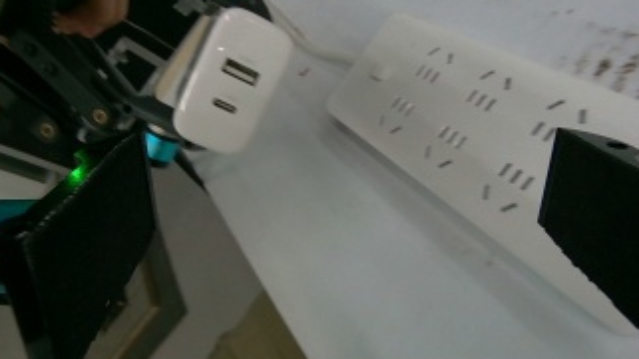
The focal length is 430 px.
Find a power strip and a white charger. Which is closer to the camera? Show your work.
Power strip: at (454, 106), depth ≈ 24.3 cm
White charger: at (241, 56), depth ≈ 14.6 cm
Depths: 14.6 < 24.3
Answer: white charger
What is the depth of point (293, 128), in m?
0.373
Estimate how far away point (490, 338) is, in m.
0.212
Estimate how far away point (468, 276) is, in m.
0.230
